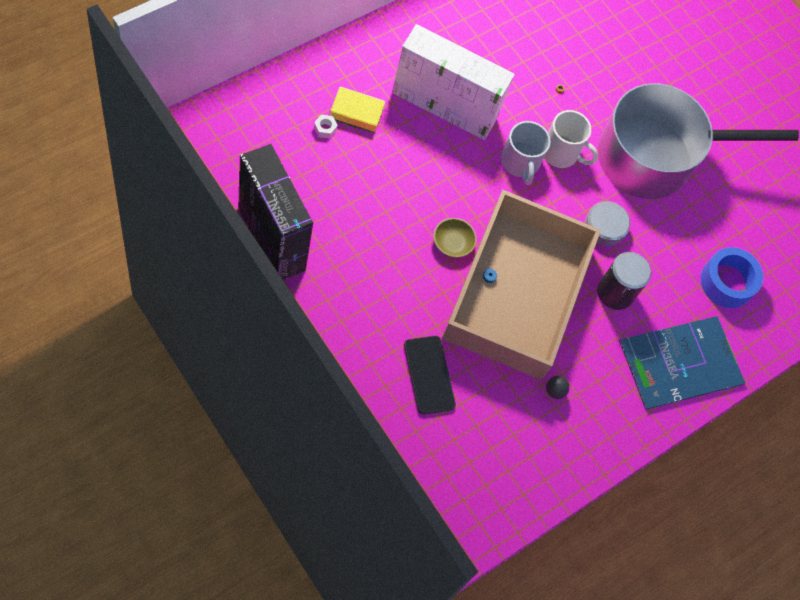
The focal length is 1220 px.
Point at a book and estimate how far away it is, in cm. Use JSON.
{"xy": [681, 362], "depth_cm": 229.3}
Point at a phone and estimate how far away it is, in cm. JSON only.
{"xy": [429, 374], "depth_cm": 221.6}
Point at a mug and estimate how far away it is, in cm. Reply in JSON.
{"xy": [569, 140], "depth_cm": 246.2}
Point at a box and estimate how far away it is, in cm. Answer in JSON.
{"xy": [274, 211], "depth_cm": 208.9}
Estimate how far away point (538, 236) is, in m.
2.37
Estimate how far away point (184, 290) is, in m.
2.45
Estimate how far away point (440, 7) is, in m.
2.55
